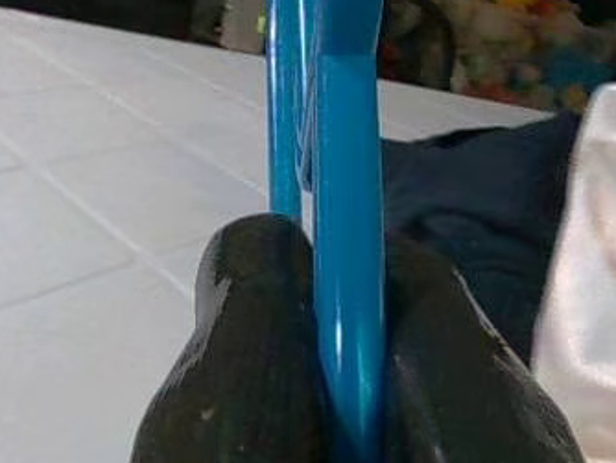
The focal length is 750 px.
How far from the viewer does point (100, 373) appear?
0.830 ft

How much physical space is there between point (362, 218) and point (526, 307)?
19.5 centimetres

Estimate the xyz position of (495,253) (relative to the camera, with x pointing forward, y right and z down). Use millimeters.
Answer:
(260, 64, 7)

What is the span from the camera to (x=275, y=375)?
0.206 ft

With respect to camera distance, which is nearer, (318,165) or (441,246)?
(318,165)

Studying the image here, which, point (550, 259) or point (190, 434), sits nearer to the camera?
point (190, 434)

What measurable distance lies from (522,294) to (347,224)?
196mm

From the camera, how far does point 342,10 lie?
76mm

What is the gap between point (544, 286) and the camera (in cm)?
25.4

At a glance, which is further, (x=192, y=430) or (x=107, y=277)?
(x=107, y=277)

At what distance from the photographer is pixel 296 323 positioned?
2.73 inches

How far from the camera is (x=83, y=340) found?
266mm

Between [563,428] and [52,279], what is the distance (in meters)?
0.263

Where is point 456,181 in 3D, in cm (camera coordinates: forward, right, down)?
(28.4, 5.5, -1.9)

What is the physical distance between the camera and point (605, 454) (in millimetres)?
217

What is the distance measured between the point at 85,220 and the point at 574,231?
21.5 cm

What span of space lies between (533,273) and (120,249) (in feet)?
0.572

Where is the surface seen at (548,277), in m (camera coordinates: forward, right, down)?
(0.243, 0.076, 0.015)

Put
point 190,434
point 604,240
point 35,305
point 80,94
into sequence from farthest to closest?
point 80,94 > point 35,305 > point 604,240 > point 190,434

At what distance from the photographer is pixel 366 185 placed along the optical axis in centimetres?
7.4

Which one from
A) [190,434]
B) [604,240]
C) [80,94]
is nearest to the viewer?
[190,434]

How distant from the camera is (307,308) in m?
0.073

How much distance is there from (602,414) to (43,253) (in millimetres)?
220
